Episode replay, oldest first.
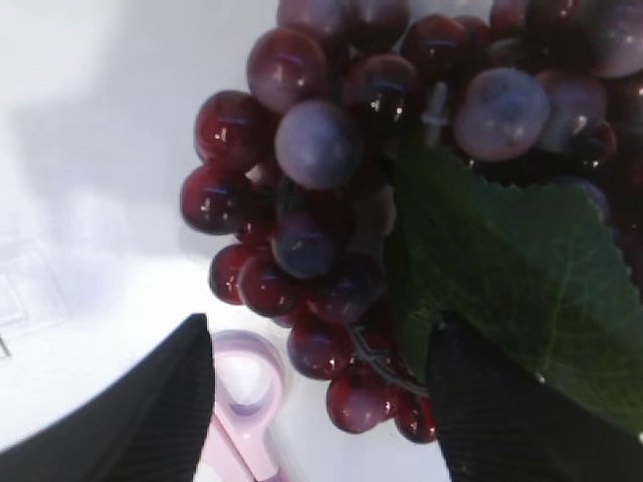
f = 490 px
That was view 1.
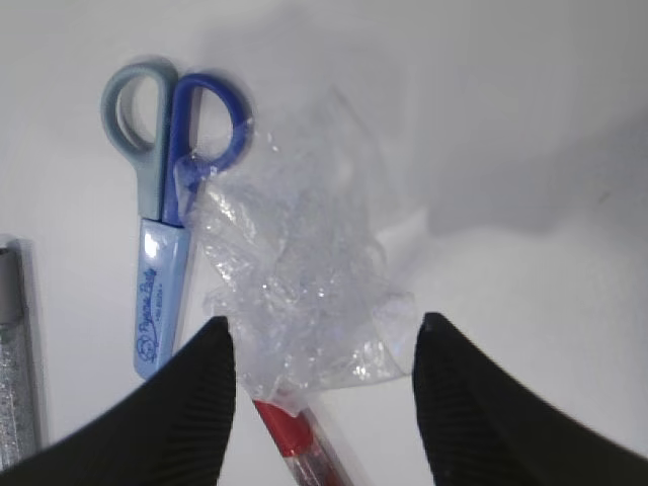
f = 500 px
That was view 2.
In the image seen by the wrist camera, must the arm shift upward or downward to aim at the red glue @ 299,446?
Down.

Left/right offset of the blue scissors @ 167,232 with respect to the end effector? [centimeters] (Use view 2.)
Left: 5.6 cm.

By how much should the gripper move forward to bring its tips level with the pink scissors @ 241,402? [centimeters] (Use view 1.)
Approximately 3.3 cm.

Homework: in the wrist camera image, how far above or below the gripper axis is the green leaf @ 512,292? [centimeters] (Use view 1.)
Up: 1.5 cm.

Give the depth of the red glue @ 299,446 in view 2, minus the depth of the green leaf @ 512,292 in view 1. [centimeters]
7.8 cm.

